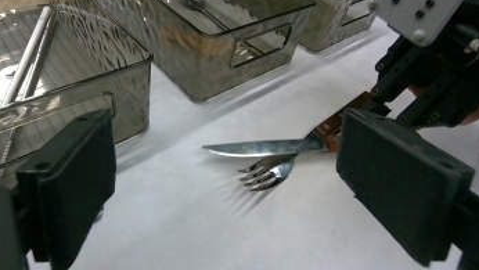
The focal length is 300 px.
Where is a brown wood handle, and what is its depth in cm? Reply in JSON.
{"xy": [327, 129], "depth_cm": 27.3}
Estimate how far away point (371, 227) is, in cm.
21.9
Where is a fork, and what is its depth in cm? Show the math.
Pixel: (269, 171)
Endpoints: (264, 158), (276, 184)
Span in the image = √((276 − 264)² + (184 − 158)²) = 29 px
True span ≈ 2.3 cm
Distance from the camera = focal length × true span / span in the image = 300 × 2.3 / 29 = 23.8 cm
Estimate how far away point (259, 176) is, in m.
0.240
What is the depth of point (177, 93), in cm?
30.2
